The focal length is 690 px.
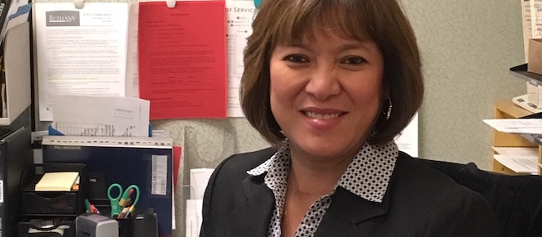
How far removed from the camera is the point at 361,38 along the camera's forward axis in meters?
1.01

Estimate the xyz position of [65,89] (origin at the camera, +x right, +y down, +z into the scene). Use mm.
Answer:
(-528, -74, 1792)

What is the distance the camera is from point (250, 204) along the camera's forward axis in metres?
1.21

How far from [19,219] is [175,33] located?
59 cm

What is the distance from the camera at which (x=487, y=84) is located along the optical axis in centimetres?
182

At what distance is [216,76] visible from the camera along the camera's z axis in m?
1.80

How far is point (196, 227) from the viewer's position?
1.79 m

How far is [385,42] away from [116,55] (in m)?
0.95

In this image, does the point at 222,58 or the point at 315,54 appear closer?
the point at 315,54

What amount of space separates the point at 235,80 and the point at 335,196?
78 cm

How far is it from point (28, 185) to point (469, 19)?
1187 mm

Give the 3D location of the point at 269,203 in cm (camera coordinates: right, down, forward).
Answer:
(0, 15, 119)

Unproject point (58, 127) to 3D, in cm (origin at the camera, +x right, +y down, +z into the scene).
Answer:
(-54, 2, 177)

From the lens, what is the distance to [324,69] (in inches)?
40.8

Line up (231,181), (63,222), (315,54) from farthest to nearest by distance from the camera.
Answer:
1. (63,222)
2. (231,181)
3. (315,54)

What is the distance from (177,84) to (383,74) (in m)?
0.84

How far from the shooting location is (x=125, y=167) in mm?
1768

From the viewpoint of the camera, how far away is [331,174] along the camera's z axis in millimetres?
1149

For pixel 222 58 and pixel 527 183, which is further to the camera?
pixel 222 58

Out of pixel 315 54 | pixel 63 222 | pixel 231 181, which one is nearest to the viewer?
pixel 315 54

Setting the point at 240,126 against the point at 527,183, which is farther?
the point at 240,126

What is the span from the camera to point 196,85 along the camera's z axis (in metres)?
1.80

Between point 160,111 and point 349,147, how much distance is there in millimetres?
831
